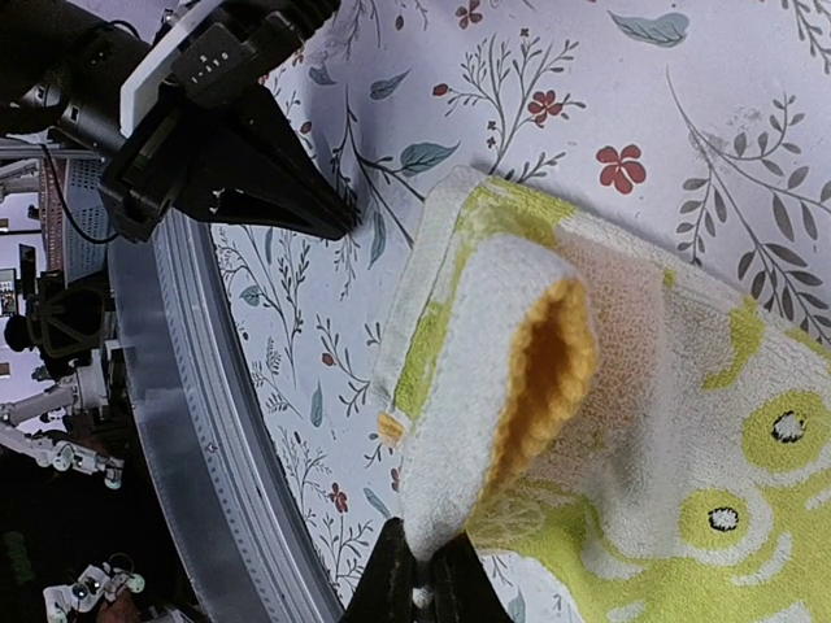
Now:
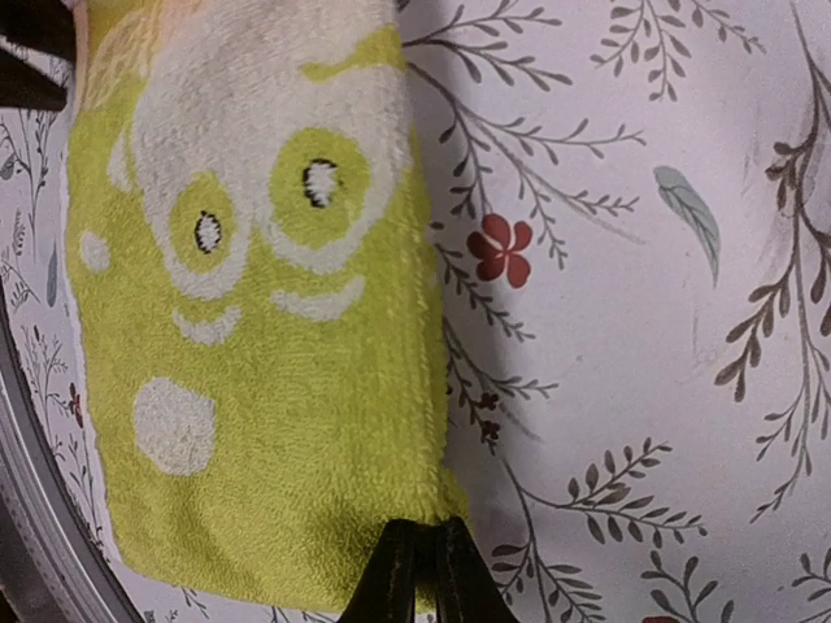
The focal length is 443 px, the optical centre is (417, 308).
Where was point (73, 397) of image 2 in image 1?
[335, 492]
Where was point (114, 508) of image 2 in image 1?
hidden
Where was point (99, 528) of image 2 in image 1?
[340, 576]
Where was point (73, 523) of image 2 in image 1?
[306, 562]
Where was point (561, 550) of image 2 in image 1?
out of view
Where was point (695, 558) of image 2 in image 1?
out of view
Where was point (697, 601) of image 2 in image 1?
out of view
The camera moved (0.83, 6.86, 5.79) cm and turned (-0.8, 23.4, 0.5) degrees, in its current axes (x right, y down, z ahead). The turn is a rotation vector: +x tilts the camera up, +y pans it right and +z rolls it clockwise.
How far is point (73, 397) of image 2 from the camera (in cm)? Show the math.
Same point in image 1: (335, 492)
Lens distortion: too large to triangulate
Depth ≈ 15.1 cm
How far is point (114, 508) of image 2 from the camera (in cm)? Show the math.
Same point in image 1: hidden, so can't triangulate
Depth ≈ 11.7 cm
